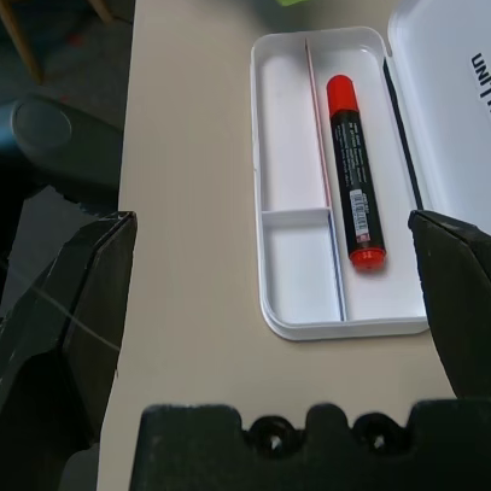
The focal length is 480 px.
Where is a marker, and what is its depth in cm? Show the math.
Position in the image: (366, 244)
Opposite edges: (338, 175), (369, 170)
Size in pixels = √((369 - 338)² + (175 - 170)²) = 31 px
Actual size ≈ 1.6 cm
Depth = focal length · actual size / size in pixels = 480 · 1.6 / 31 = 24.8 cm
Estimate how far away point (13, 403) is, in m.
0.07
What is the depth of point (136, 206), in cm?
27.1
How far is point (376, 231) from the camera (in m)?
0.23
